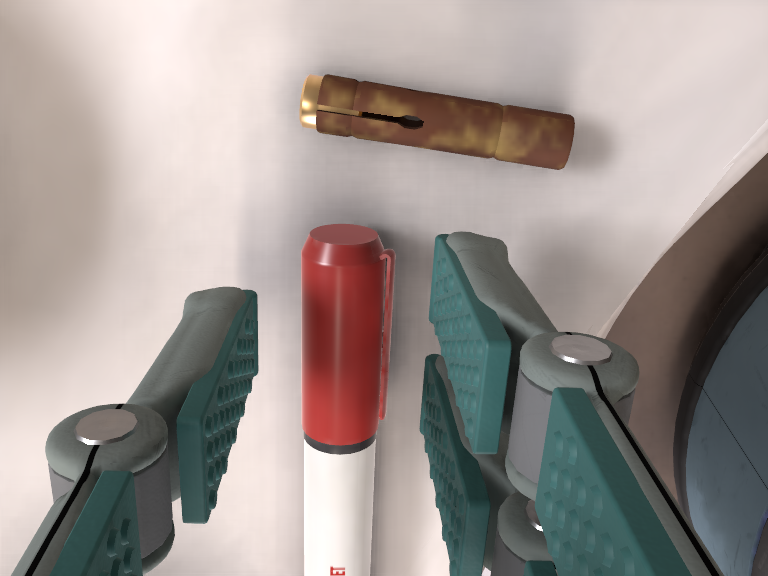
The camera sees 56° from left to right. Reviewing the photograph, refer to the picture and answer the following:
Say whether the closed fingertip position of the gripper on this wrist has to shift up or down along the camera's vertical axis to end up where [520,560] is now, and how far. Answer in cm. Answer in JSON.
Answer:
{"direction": "down", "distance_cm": 2.1}

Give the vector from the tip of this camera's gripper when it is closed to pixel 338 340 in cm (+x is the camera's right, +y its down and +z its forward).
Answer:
(-0.2, -0.5, 2.1)

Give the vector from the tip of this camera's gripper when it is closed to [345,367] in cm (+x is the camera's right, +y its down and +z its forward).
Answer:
(-0.1, 0.1, 2.4)

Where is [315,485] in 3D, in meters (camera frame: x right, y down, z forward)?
(-0.016, 0.046, 0.167)

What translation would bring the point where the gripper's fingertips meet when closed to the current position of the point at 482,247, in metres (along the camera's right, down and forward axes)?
(0.025, -0.023, -0.001)

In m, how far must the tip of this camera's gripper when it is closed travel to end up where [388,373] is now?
0.033

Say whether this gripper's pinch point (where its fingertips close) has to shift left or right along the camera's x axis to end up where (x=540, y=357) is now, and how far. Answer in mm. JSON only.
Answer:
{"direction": "right", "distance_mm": 27}

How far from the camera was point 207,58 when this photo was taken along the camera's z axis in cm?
14.9

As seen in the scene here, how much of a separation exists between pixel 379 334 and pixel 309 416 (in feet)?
0.082

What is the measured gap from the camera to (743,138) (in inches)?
5.73

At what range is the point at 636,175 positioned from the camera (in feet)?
0.493

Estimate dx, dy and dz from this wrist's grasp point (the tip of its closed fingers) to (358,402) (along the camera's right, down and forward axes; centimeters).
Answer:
(0.2, 0.9, 2.8)

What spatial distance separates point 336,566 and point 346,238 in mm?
82

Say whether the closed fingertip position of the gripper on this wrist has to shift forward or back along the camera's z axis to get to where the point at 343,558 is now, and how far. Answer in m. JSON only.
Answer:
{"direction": "forward", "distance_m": 0.044}

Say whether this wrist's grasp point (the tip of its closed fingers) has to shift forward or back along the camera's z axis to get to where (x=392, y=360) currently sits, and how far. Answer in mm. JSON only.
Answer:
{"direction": "forward", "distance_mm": 42}

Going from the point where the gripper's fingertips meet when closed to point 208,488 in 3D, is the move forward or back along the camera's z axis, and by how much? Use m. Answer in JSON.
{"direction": "back", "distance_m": 0.026}

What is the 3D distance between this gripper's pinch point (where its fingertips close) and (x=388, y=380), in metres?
0.046

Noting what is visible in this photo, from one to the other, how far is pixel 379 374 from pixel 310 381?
16 millimetres

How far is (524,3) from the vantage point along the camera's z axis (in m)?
0.140

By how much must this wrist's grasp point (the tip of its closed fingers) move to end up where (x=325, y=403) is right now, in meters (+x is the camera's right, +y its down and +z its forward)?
(-0.005, 0.009, 0.028)
